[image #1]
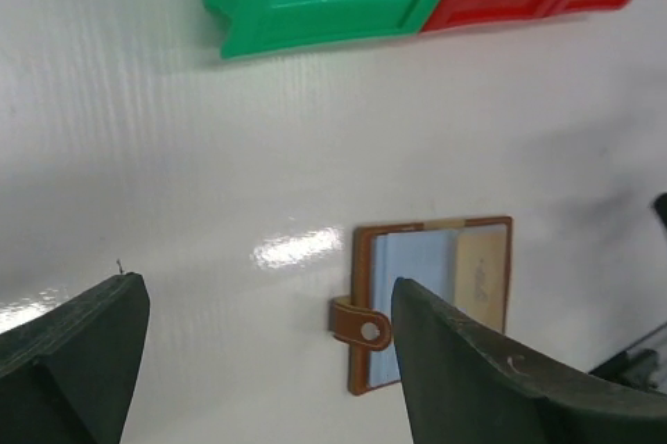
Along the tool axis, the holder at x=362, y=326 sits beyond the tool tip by 2.4 inches.
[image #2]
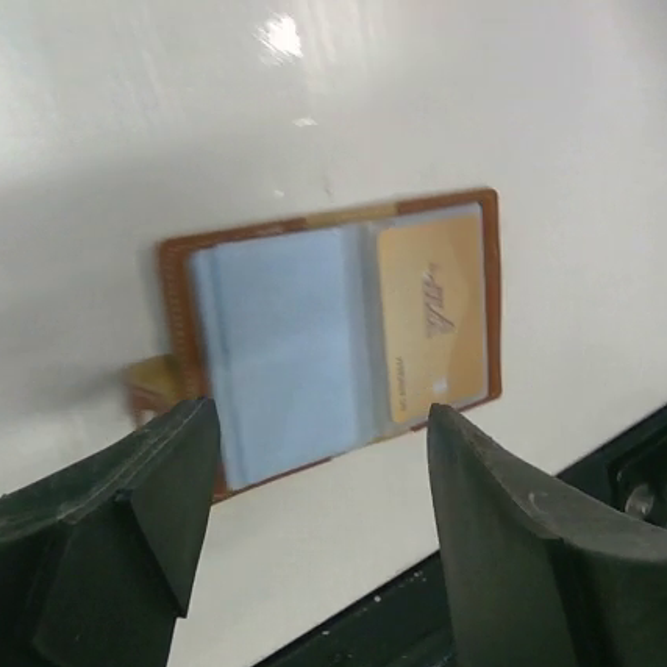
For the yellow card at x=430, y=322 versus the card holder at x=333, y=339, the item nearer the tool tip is the card holder.
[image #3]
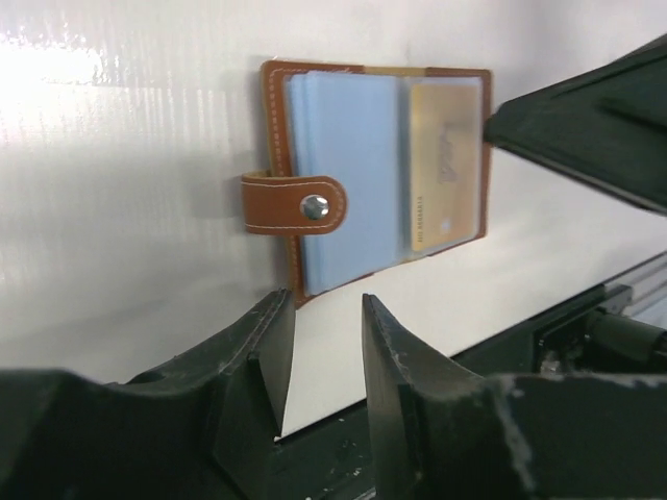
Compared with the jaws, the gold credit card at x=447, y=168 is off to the right.
